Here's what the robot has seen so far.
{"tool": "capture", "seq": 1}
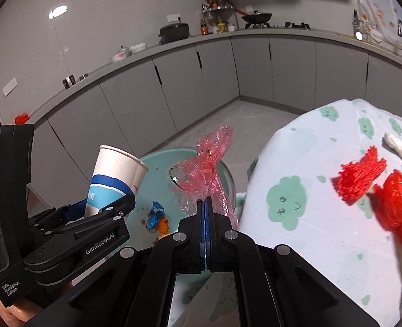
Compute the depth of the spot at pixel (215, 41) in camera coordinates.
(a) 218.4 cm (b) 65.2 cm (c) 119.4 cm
(c)
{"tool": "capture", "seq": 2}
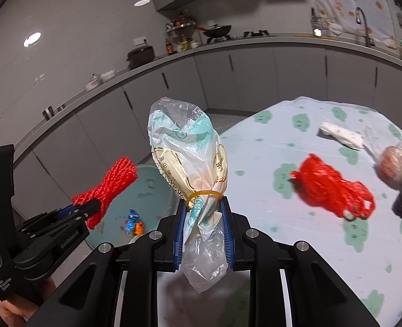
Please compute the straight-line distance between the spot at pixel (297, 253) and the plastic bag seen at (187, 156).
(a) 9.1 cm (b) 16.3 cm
(a)
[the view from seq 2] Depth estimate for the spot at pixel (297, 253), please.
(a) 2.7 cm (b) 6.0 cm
(b)
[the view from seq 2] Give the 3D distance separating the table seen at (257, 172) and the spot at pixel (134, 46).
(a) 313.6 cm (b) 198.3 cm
(b)
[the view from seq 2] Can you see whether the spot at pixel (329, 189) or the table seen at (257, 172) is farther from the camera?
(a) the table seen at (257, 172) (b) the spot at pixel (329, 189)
(a)
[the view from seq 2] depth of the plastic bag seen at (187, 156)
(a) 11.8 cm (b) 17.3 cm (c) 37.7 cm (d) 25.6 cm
(a)
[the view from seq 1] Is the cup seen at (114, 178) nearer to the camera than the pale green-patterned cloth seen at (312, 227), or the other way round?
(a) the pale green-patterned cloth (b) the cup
(a)
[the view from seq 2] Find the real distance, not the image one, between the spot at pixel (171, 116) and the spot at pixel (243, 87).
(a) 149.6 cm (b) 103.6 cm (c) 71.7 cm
(a)
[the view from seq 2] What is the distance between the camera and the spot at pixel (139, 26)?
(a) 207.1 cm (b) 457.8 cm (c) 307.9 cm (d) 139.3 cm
(d)
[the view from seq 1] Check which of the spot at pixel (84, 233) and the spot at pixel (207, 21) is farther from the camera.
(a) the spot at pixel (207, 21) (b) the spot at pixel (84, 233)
(a)
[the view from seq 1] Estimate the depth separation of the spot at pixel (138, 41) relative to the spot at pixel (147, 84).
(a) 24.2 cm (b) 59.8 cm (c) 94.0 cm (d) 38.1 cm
(a)
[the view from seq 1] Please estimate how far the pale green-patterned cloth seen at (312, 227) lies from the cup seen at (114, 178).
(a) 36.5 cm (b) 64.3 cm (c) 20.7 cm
(c)
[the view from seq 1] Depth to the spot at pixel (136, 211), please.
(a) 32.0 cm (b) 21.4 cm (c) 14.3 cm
(a)
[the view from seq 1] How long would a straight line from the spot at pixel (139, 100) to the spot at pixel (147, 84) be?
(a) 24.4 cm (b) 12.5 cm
(b)
